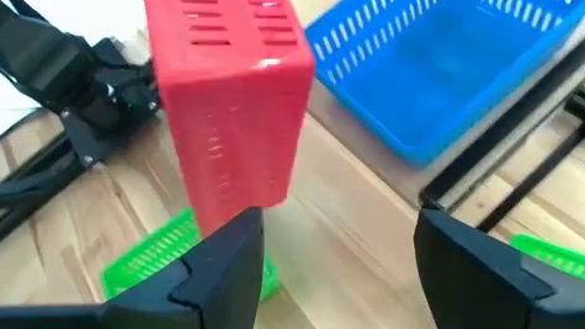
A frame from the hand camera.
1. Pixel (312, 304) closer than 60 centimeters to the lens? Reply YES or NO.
YES
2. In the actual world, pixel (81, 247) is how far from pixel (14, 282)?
10.0 centimeters
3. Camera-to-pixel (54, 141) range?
58.1 centimeters
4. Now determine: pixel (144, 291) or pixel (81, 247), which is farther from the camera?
pixel (81, 247)
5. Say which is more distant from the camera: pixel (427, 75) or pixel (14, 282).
pixel (14, 282)
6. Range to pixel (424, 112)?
27.7 centimeters
